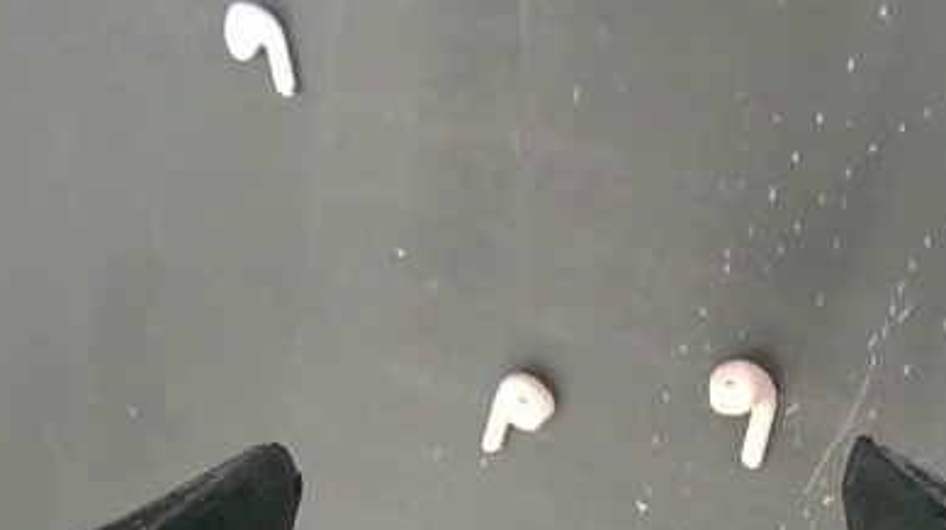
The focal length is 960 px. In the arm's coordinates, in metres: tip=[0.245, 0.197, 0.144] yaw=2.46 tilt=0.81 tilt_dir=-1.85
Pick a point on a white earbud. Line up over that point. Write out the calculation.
White earbud: pixel (742, 387)
Where the gripper would land: (753, 342)
Error right in the picture ≈ 0.000 m
Error up in the picture ≈ -0.011 m
Picture right, in the arm's axes = (cos(yaw), sin(yaw)) = (cos(2.46), sin(2.46)) = (-0.777, 0.630)
Picture up, in the arm's axes = (-sin(yaw), cos(yaw)) = (-0.630, -0.777)
Move = error right × picture right + error up × picture up = 0.000 × (-0.777, 0.630) + (-0.011) × (-0.630, -0.777) = (0.007, 0.009) m
Goal = tip + move = (0.245, 0.197) + (0.007, 0.009) = (0.252, 0.206) m
Length of the move = √(0.007² + 0.009²) = 0.011 m
Lined up before moving (within 0.02 m)? 0.011 < 0.02, so yes
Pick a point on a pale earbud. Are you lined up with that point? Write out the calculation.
Pale earbud: pixel (521, 404)
Where the gripper would land: (753, 342)
Error right in the picture ≈ -0.068 m
Error up in the picture ≈ -0.021 m
Picture right, in the arm's axes = (cos(yaw), sin(yaw)) = (cos(2.46), sin(2.46)) = (-0.777, 0.630)
Picture up, in the arm's axes = (-sin(yaw), cos(yaw)) = (-0.630, -0.777)
Move = error right × picture right + error up × picture up = -0.068 × (-0.777, 0.630) + (-0.021) × (-0.630, -0.777) = (0.066, -0.027) m
Goal = tip + move = (0.245, 0.197) + (0.066, -0.027) = (0.311, 0.170) m
Length of the move = √(0.066² + (-0.027)²) = 0.071 m
Lined up (within 0.02 m)? 0.071 ≥ 0.02, so no
